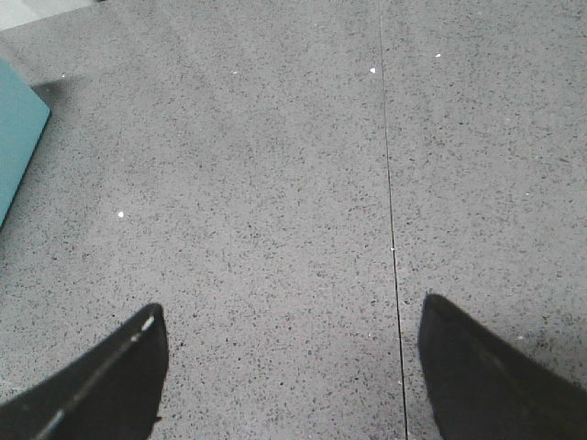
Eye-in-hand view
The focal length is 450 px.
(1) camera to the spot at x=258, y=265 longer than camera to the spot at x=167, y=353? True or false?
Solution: True.
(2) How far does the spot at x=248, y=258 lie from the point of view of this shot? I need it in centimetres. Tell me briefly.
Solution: Roughly 37.1 cm from the viewpoint.
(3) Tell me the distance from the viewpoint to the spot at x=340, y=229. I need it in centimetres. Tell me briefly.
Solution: 35.7 cm.
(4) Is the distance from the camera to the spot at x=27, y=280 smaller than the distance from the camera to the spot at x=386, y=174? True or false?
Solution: False.
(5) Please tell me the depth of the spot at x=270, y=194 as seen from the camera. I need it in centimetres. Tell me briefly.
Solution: 39.6 cm.
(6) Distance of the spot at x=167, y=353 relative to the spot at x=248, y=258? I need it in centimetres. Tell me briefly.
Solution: Estimated: 26.2 cm.
